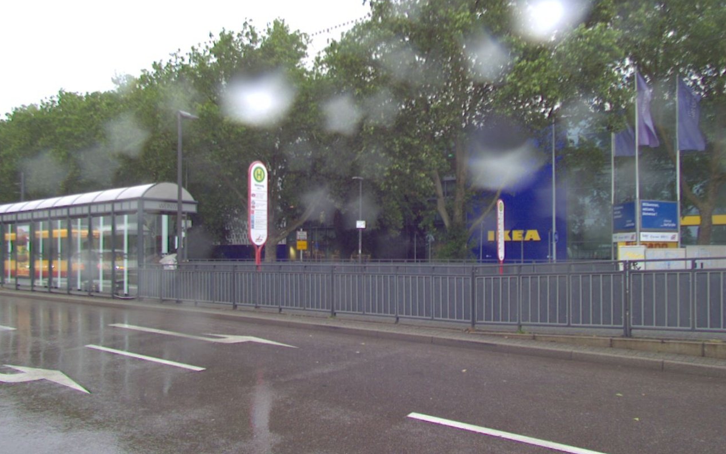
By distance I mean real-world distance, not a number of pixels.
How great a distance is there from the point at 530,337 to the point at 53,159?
5892cm

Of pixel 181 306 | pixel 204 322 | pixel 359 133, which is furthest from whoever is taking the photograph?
pixel 359 133

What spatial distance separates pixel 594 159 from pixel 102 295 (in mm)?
29991

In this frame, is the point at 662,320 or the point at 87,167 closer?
the point at 662,320

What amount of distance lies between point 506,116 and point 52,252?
2030 centimetres

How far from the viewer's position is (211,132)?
40.8 m

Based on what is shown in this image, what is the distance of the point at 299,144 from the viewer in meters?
44.6

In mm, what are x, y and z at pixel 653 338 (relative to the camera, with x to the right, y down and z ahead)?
(3559, 1328, 7102)

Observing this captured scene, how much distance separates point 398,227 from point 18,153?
3941cm

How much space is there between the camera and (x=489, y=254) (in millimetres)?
61954

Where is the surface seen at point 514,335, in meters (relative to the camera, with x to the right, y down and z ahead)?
(2.11, 1.48, 7.98)

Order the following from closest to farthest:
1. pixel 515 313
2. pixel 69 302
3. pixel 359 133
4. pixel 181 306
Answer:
pixel 515 313
pixel 181 306
pixel 69 302
pixel 359 133

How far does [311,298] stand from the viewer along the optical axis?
1066cm

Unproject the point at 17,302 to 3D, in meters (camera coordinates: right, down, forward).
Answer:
(-10.66, 2.26, 16.99)

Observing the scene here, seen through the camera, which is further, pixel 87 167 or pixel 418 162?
pixel 87 167

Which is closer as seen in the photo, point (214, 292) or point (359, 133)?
point (214, 292)

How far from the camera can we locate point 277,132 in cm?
3881

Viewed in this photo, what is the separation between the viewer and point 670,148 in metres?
34.3

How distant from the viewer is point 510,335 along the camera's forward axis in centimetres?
802

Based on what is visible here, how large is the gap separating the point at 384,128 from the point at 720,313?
30.2m

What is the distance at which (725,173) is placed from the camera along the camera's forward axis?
3739cm

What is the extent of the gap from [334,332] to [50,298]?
11.5 m

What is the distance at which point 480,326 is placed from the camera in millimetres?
8613
